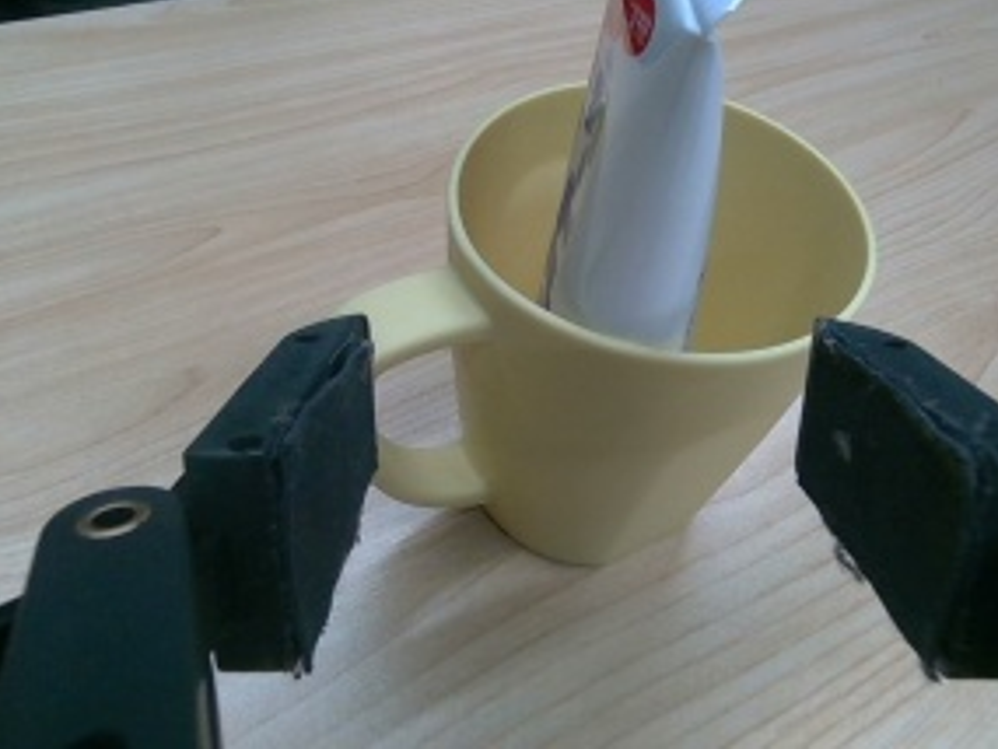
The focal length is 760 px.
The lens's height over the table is 197 millimetres.
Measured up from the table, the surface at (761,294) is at 65 millimetres.
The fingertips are 107 millimetres off the table.
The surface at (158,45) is 0 millimetres above the table.
